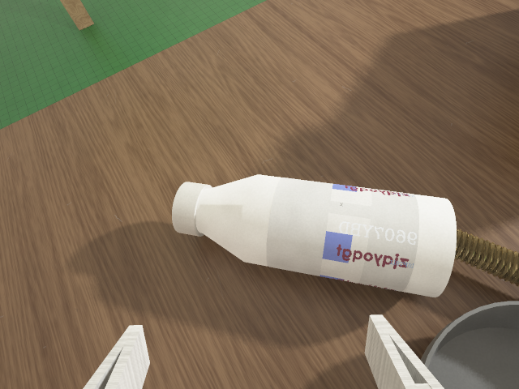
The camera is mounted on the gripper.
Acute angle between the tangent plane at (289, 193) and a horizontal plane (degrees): 14
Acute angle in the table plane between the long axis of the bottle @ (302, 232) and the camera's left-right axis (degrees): 13
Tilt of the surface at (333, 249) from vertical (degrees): 46
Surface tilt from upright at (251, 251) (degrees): 23
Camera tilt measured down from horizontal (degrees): 59
